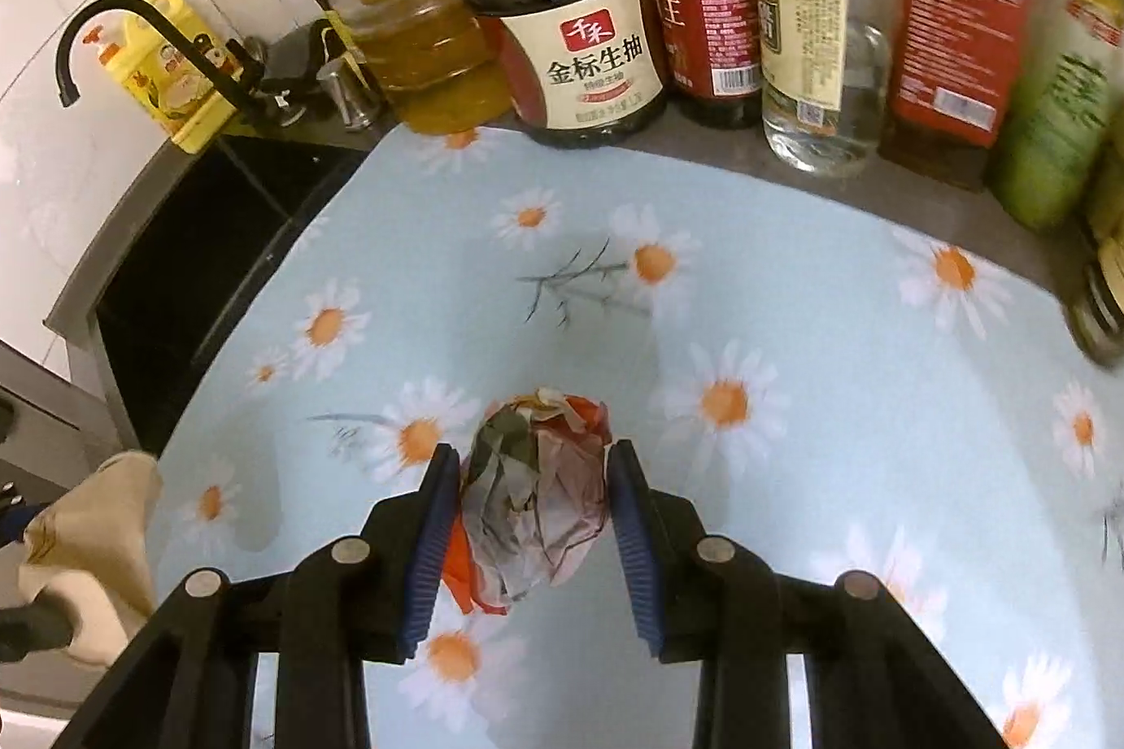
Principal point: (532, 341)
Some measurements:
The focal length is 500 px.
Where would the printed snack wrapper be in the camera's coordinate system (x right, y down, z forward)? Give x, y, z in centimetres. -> 0.1, 3.9, 10.2
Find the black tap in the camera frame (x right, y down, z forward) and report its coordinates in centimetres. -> -38.3, -31.7, 48.5
